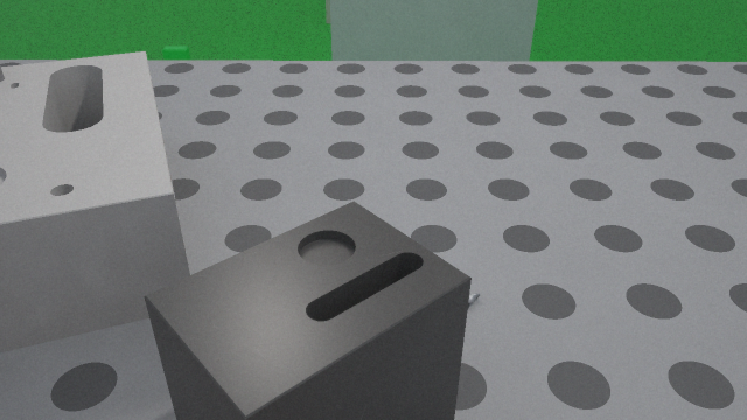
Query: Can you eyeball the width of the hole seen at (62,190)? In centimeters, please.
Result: 0.9
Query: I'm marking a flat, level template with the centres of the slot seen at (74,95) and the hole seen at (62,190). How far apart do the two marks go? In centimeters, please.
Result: 10.5
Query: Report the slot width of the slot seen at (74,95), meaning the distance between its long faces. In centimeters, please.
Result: 2.9
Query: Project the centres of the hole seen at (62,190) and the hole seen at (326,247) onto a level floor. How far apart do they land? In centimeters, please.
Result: 12.5
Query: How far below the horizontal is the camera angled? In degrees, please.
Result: 34
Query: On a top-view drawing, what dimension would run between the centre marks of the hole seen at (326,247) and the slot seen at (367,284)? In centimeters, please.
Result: 2.4
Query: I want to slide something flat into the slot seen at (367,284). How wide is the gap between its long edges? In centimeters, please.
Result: 1.0
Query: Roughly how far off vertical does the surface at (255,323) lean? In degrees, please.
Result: 90
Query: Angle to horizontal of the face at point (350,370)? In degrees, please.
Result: 90
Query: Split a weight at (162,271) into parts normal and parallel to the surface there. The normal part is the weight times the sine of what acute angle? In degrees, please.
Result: 0
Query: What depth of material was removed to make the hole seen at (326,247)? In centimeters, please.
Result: 0.4
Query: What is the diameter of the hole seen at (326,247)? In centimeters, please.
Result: 2.0
